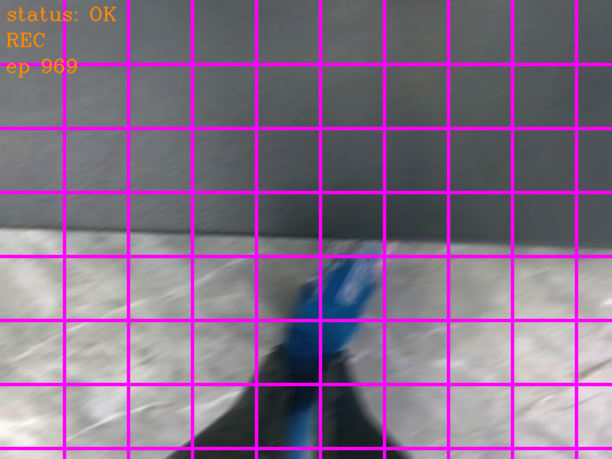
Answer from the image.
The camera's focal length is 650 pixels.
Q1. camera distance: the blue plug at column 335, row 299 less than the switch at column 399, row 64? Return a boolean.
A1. False

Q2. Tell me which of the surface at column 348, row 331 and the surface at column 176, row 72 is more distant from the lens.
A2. The surface at column 348, row 331 is the more distant one.

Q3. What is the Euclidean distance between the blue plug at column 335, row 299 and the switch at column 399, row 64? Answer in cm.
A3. Just about 5.0cm.

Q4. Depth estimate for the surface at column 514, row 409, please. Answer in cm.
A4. Somewhere near 15.2cm.

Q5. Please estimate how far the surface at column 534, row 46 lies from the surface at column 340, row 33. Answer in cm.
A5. The distance is about 3.3cm.

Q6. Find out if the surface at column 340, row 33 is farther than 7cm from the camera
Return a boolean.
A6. True

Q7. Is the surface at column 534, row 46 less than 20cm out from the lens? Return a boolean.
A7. True

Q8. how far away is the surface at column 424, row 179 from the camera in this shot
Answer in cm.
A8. It's 11.7cm away.

